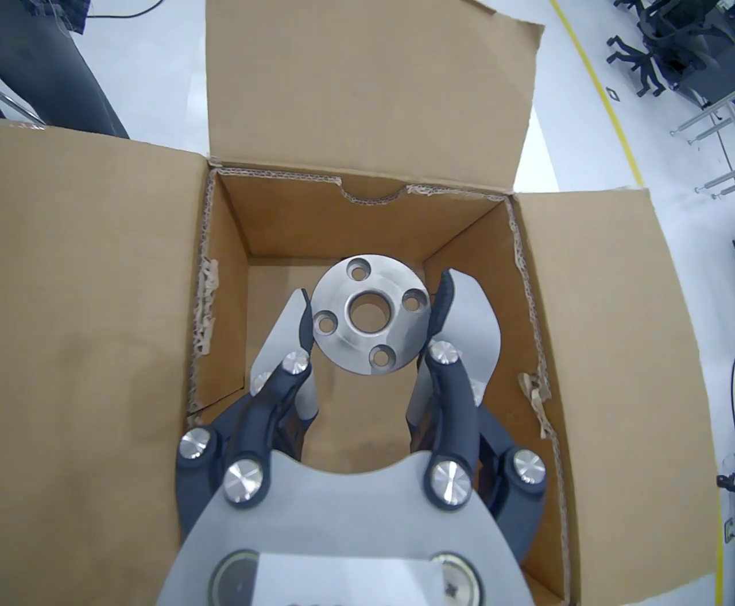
Q1. What's the range from the camera to the spot at pixel (x=608, y=311)? Measure in centimetres. Digits only.
A1. 19.0

Q2. Quick one: the bare box floor at (x=344, y=413) or the spot at pixel (x=165, y=46), which is farther out from the camera?
A2. spot at pixel (x=165, y=46)

Q3. Depth reading at the spot at pixel (x=127, y=158)? Measure in centimetres. Digits only.
A3. 15.1

Q4. How far does the spot at pixel (x=159, y=582) lie from the point of view of this shot? Measure in centimetres. Digits only.
A4. 12.1

Q5. Camera distance of the spot at pixel (x=472, y=314)? Measure in centimetres. Digits only.
A5. 9.4

